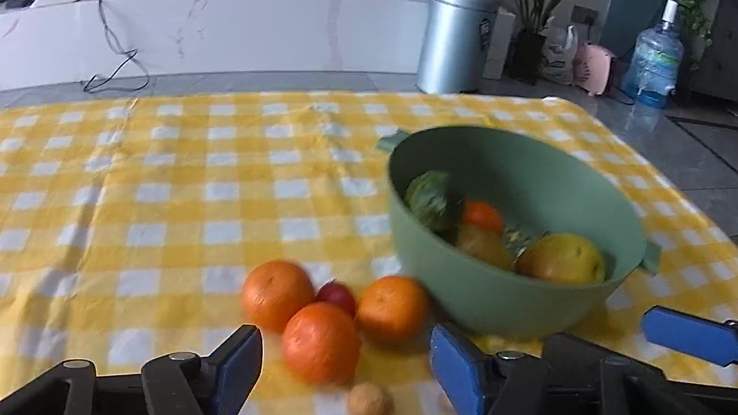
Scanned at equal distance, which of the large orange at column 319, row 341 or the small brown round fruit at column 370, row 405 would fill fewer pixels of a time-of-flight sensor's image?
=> the small brown round fruit
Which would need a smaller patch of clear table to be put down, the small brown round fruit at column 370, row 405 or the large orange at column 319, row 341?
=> the small brown round fruit
